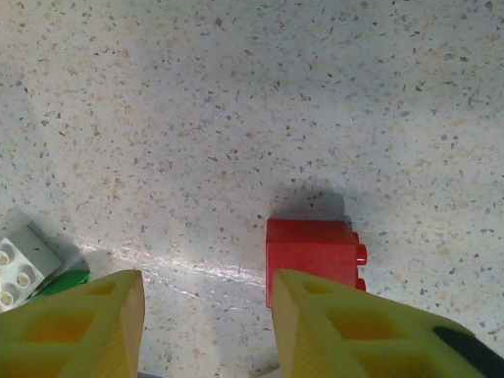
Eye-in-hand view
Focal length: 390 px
(1) Laying a cloth over one half of the frame, right or left, which half leaves the white lego at (0, 272) covered?
[A] left
[B] right
Solution: A
(2) Between the red lego at (309, 245) and the white lego at (0, 272), which has the larger pixel column number, counting from the image's left edge: the white lego at (0, 272) or the red lego at (309, 245)?
[A] the white lego
[B] the red lego
Solution: B
(3) When the gripper slides sideways to push the red lego at (309, 245), which side of the gripper leads, right or left, from the camera's view?
[A] right
[B] left
Solution: A
